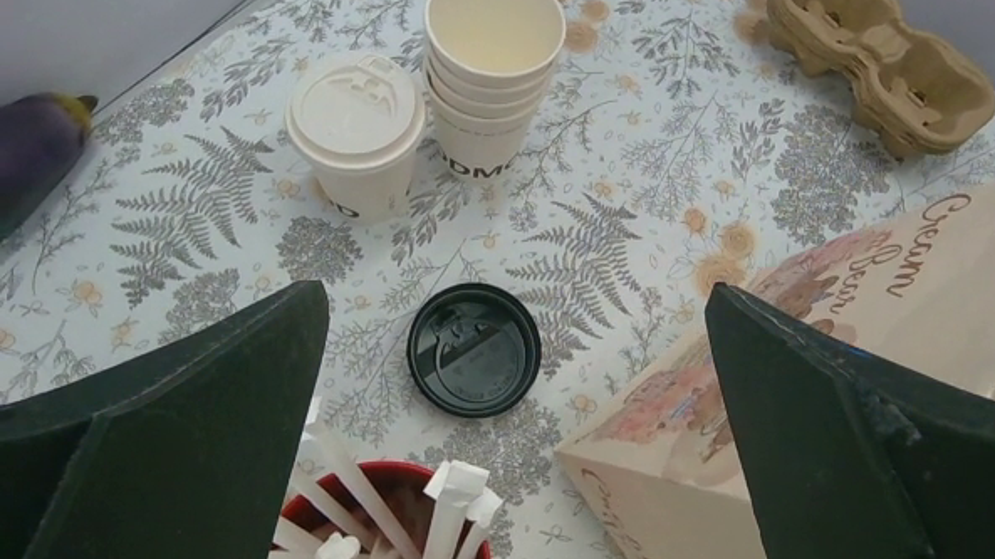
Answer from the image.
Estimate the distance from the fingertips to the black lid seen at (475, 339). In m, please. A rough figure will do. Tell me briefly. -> About 0.32 m straight-line.
